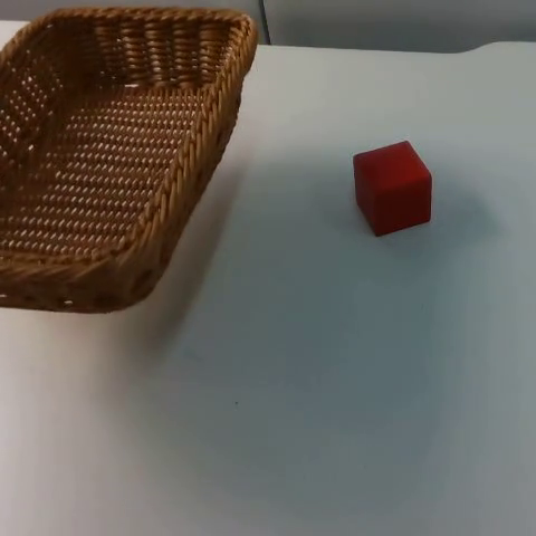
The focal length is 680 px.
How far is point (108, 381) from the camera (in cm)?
47.8
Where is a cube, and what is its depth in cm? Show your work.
Pixel: (391, 185)
Endpoints: (382, 148), (405, 228)
Size in the image = √((405 − 382)² + (228 − 148)²) = 83 px
Real size ≈ 6.8 cm
Depth = focal length × real size ÷ size in the image = 680 × 6.8 ÷ 83 = 55.7 cm
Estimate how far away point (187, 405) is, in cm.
46.1
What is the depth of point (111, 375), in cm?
48.1
